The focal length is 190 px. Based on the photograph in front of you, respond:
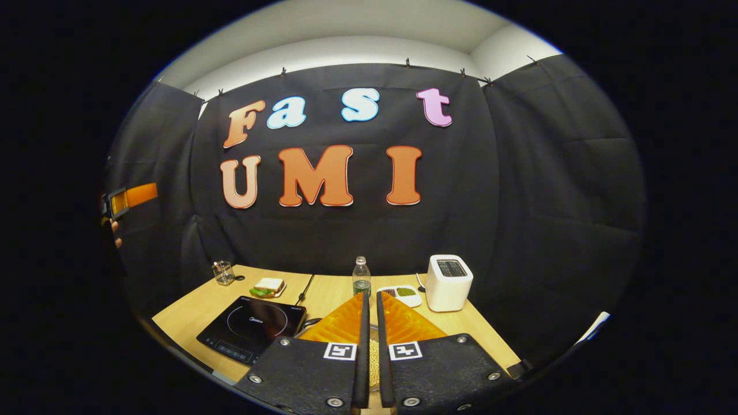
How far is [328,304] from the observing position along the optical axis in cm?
55.0

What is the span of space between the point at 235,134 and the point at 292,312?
101.5 centimetres

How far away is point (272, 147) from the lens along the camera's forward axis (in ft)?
2.48

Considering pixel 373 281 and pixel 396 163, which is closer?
pixel 373 281

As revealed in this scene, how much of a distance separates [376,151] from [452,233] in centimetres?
57.7

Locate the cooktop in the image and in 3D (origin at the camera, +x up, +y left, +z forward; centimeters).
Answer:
(251, 328), at (-33.7, 30.2, 30.3)

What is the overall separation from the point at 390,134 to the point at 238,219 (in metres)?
0.90

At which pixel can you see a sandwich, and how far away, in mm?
[268,285], 555 mm

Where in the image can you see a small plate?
(400, 294)

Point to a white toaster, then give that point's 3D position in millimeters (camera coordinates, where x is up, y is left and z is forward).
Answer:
[449,282], at (-227, -227, 455)

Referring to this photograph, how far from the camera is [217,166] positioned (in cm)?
72.8

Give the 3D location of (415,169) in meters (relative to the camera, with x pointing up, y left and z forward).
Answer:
(0.223, -0.212, 0.815)

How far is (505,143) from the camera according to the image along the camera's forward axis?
736 millimetres

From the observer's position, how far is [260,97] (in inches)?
28.38

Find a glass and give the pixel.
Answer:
(223,272)

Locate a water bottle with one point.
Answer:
(361, 276)

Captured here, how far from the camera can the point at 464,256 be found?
83.3 cm

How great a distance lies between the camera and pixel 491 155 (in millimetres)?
796

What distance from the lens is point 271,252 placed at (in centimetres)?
81.1

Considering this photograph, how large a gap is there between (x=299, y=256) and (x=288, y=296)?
292mm

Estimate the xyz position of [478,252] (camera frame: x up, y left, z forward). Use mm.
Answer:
(-239, -566, 822)

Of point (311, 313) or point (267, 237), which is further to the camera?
point (267, 237)

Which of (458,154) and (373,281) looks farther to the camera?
(458,154)
